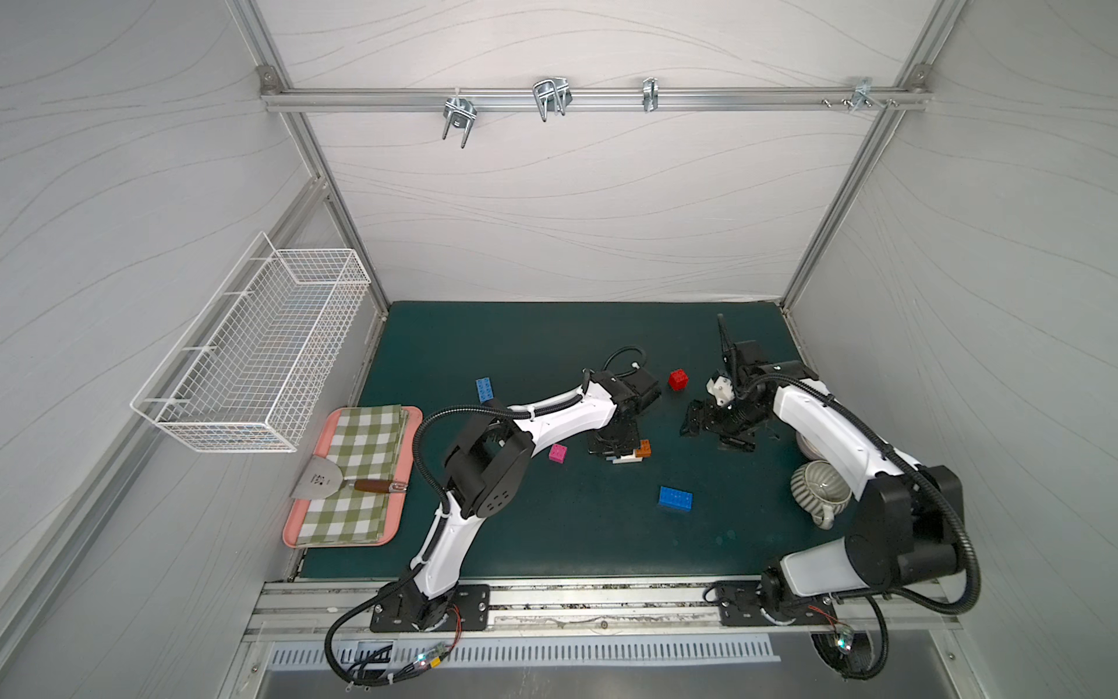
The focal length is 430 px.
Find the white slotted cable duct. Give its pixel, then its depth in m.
(739, 647), 0.718 m
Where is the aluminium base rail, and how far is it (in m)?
(607, 604), 0.763 m
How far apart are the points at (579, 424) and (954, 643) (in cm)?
76.4
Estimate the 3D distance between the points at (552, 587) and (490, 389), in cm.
45.1
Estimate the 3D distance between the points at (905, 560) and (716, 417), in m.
0.352
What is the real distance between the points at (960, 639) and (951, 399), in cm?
41.4
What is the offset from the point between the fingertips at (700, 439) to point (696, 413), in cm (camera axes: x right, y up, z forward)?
-2.8, 6.4, -6.8
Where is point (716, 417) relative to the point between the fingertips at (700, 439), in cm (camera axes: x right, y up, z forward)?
0.3, 5.8, -8.6
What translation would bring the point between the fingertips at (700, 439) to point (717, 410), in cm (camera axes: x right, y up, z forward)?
0.7, 7.0, -7.8
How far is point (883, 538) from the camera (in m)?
0.441
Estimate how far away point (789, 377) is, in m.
0.613
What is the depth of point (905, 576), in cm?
43.7
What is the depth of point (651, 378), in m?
0.761
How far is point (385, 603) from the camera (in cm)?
74.5
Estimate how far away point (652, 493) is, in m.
0.886
